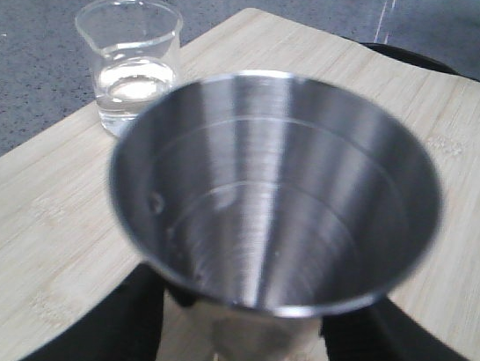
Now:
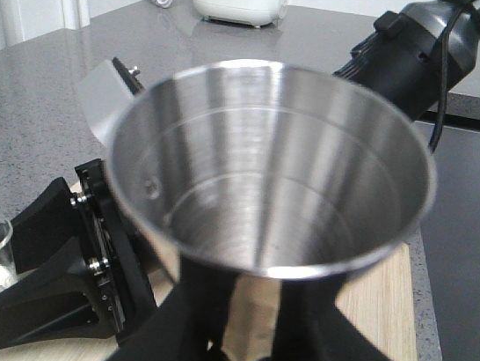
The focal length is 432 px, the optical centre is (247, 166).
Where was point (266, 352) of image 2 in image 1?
moved
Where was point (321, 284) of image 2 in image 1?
on the gripper
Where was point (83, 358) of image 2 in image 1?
hidden
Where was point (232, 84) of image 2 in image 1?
moved
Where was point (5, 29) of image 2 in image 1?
out of view
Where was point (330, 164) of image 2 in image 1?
moved
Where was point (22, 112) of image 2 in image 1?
out of view
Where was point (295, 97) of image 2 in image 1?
moved
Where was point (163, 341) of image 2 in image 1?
on the gripper
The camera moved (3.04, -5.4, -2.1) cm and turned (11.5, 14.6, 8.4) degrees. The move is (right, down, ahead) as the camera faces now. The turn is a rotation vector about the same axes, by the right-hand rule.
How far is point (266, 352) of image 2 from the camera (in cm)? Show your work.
Same point in image 1: it moved, so can't triangulate
Depth ≈ 8.2 cm
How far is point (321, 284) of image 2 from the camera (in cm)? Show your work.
Same point in image 1: it moves with the camera, so can't triangulate
Depth ≈ 6.0 cm
